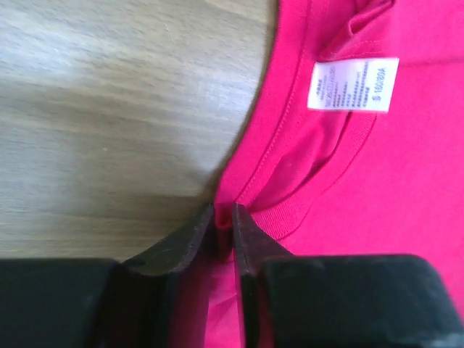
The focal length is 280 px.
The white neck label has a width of 25 millimetres.
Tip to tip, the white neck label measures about 40 millimetres.
